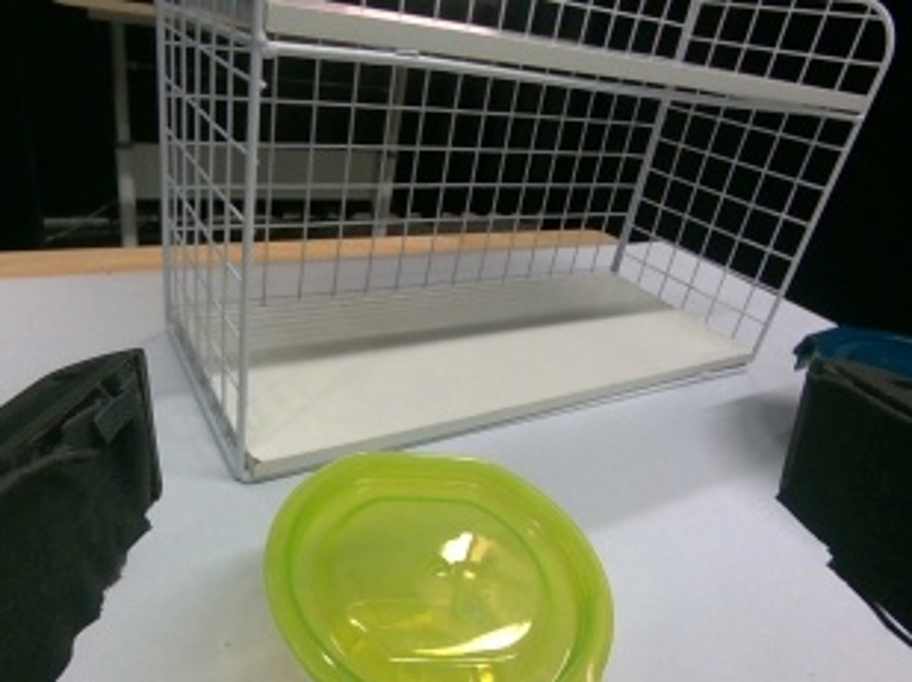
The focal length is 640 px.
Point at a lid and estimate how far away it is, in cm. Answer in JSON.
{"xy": [438, 591], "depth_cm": 19.4}
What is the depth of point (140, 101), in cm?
195.7
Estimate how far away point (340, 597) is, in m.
0.185
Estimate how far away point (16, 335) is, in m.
0.379
